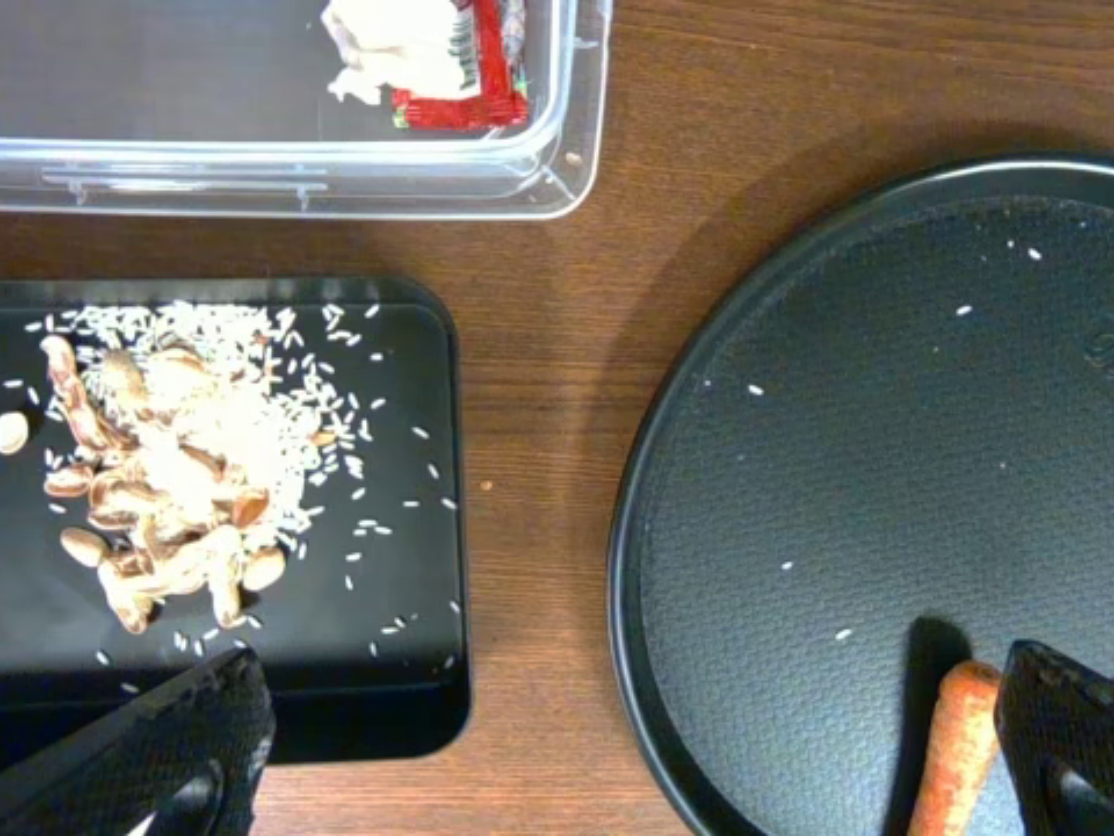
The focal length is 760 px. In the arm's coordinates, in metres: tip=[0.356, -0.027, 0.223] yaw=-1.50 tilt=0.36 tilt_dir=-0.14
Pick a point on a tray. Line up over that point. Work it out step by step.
Tray: pixel (5, 625)
Where the gripper would land: (595, 444)
Offset right in the image ≈ -0.244 m
Offset up in the image ≈ -0.077 m
Image right, in the arm's axes = (cos(yaw), sin(yaw)) = (cos(-1.50), sin(-1.50)) = (0.071, -0.997)
Image up, in the arm's axes = (-sin(yaw), cos(yaw)) = (0.997, 0.071)
Move = offset right × image right + offset up × image up = -0.244 × (0.071, -0.997) + (-0.077) × (0.997, 0.071) = (-0.094, 0.238) m
Target = tip + move = (0.356, -0.027) + (-0.094, 0.238) = (0.262, 0.211) m
Distance to move = √((-0.094)² + 0.238²) = 0.256 m
Lined up already (within 0.02 m)? 0.256 ≥ 0.02, so no
